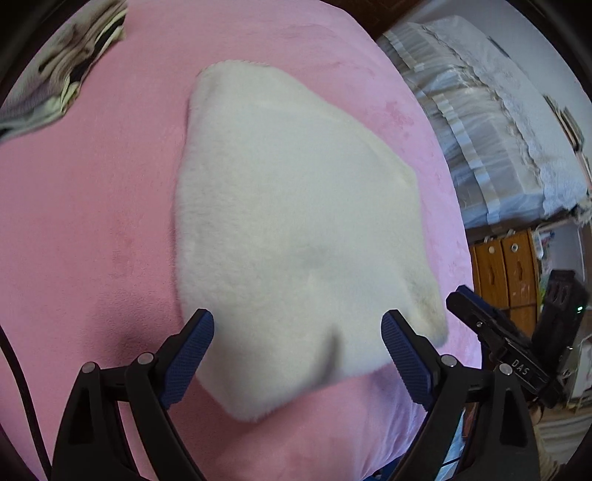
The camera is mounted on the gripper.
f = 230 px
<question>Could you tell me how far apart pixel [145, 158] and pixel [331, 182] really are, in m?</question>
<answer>0.172 m</answer>
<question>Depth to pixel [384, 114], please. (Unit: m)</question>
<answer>0.371 m</answer>
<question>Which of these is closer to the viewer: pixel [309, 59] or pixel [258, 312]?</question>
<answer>Pixel [258, 312]</answer>
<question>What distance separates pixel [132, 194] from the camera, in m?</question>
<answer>0.138 m</answer>
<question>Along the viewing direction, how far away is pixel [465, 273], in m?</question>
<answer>0.395 m</answer>
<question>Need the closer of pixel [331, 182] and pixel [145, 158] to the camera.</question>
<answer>Pixel [145, 158]</answer>
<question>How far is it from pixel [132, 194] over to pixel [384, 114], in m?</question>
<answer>0.443 m</answer>
